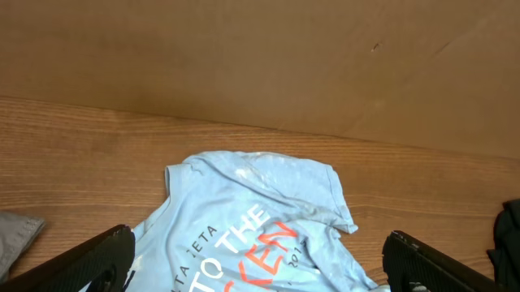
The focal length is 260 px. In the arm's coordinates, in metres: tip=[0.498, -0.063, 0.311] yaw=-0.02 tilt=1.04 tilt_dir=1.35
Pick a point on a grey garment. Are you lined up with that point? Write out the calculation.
Grey garment: at (20, 227)
Going straight down, the gripper lands at: (182, 288)
Gap right in the image ≈ -0.181 m
Gap up in the image ≈ 0.050 m
Image right, in the arm's axes = (cos(yaw), sin(yaw)) = (cos(-0.02), sin(-0.02)) = (1.000, -0.020)
Image up, in the arm's axes = (-sin(yaw), cos(yaw)) = (0.020, 1.000)
Move = gap right × image right + gap up × image up = -0.181 × (1.000, -0.020) + 0.050 × (0.020, 1.000) = (-0.180, 0.054) m
Goal = tip + move = (0.498, -0.063) + (-0.180, 0.054) = (0.318, -0.009) m
Distance to move = √((-0.180)² + 0.054²) = 0.188 m
Lined up (within 0.02 m)? 0.188 ≥ 0.02, so no
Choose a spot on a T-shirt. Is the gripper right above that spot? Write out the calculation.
T-shirt: at (239, 234)
Going straight down, the gripper lands at: (182, 288)
Gap right in the image ≈ 0.073 m
Gap up in the image ≈ 0.076 m
Image right, in the arm's axes = (cos(yaw), sin(yaw)) = (cos(-0.02), sin(-0.02)) = (1.000, -0.020)
Image up, in the arm's axes = (-sin(yaw), cos(yaw)) = (0.020, 1.000)
Move = gap right × image right + gap up × image up = 0.073 × (1.000, -0.020) + 0.076 × (0.020, 1.000) = (0.075, 0.075) m
Goal = tip + move = (0.498, -0.063) + (0.075, 0.075) = (0.573, 0.012) m
Distance to move = √(0.075² + 0.075²) = 0.106 m
Lined up (within 0.02 m)? 0.106 ≥ 0.02, so no
